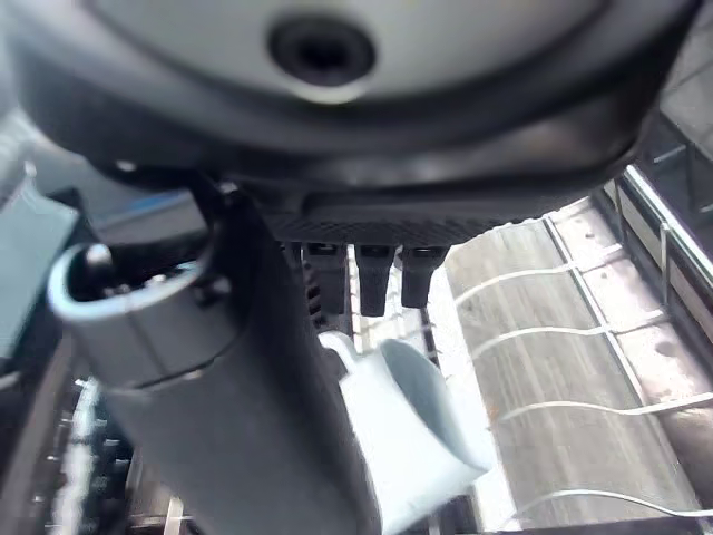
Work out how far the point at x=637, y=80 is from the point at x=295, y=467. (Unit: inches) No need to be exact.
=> Approximately 3 in.
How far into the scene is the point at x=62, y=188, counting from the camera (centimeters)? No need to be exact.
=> Approximately 5 cm.
